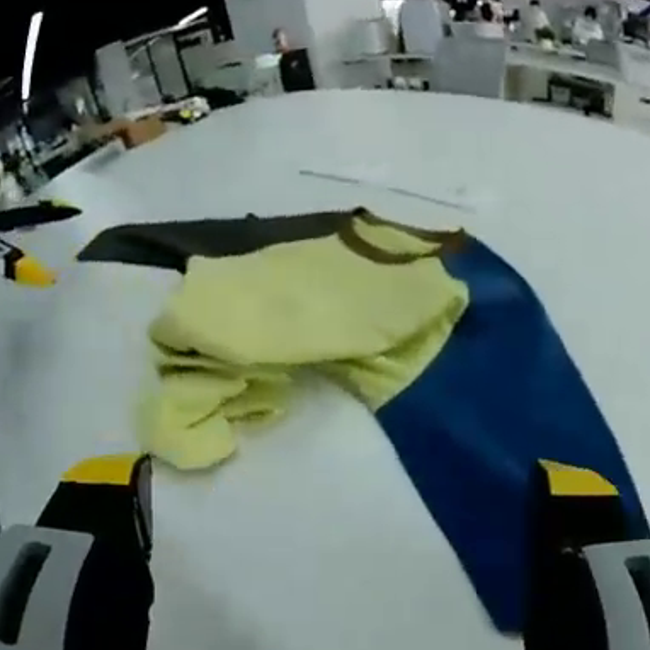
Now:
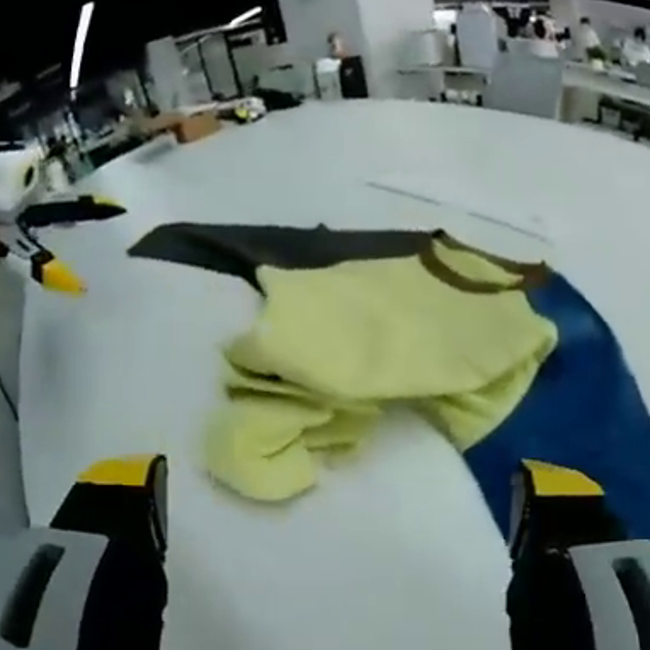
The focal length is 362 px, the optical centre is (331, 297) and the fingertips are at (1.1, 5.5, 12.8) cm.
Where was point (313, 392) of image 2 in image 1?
[227, 363]
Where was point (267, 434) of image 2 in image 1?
[188, 407]
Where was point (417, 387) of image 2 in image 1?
[325, 352]
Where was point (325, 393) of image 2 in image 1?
[237, 364]
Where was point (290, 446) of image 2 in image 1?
[210, 417]
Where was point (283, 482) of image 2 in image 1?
[205, 451]
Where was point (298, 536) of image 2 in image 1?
[224, 501]
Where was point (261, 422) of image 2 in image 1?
[183, 396]
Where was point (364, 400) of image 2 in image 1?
[274, 368]
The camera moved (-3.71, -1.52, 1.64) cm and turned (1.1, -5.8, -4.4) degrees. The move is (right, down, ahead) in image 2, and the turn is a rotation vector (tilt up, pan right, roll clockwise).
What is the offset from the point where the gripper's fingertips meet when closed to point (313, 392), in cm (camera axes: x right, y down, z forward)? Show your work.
Match in image 1: (227, 363)
Lens distortion: too large to triangulate
Estimated depth: about 20.8 cm
Right of the camera = (x - centre x) * depth / focal length = (313 - 331) * 20.8 / 362 = -1.0 cm
Down from the camera = (y - centre y) * depth / focal length = (392 - 297) * 20.8 / 362 = 5.5 cm
From the fingertips = (right, down, depth) - fingertips = (-1.0, 5.5, 20.8) - (1.1, 5.5, 12.8) = (-2.1, 0.0, 8.0) cm
If I closed now, would that point be between the fingertips? no
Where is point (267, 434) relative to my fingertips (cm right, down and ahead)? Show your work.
Match in image 1: (188, 407)
Lens distortion: too large to triangulate
Estimated depth: about 21.3 cm
Right of the camera: about -4.0 cm
Down from the camera: about 8.6 cm
From the fingertips = (right, down, depth) - fingertips = (-4.0, 8.6, 21.3) - (1.1, 5.5, 12.8) = (-5.1, 3.1, 8.5) cm
If I closed now, would that point be between the fingertips? no
